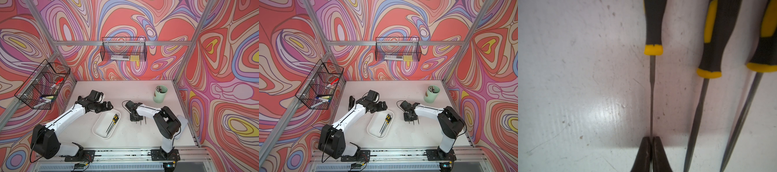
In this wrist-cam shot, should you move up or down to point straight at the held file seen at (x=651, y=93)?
up
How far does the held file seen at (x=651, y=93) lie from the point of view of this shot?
approximately 8.6 cm
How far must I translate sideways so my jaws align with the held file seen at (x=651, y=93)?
0.2 cm to the left
